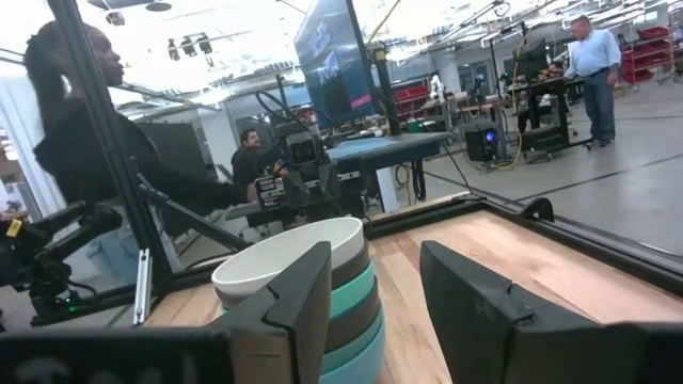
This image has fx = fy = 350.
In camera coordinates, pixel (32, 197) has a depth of 11.3 feet.
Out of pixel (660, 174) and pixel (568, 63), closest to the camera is pixel (660, 174).
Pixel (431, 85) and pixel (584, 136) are 7.3 feet apart.
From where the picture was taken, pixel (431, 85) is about 17.8 feet away.
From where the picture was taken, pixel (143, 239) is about 2.3 feet away.
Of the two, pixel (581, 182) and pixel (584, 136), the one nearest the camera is pixel (581, 182).
